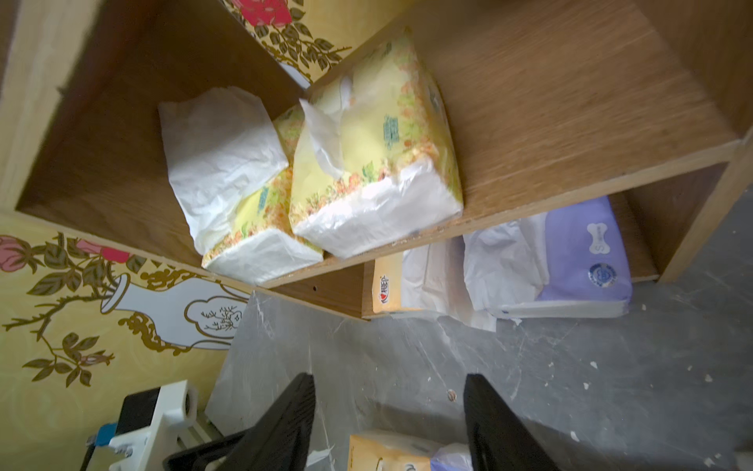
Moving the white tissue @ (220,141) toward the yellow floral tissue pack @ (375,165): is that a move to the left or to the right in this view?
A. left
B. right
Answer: B
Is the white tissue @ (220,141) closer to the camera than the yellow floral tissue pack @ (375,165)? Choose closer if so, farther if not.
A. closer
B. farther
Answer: B
